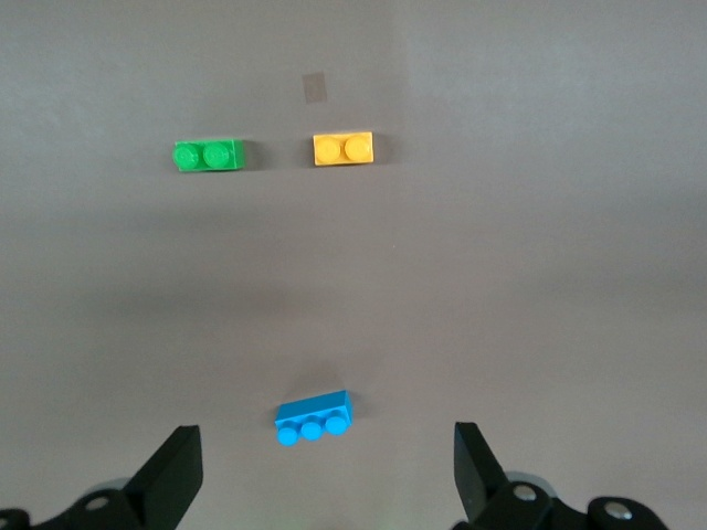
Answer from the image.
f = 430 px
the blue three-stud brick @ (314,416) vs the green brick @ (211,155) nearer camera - The green brick
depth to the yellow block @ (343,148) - 18 inches
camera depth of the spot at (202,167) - 18 inches
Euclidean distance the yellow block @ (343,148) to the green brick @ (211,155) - 5 inches
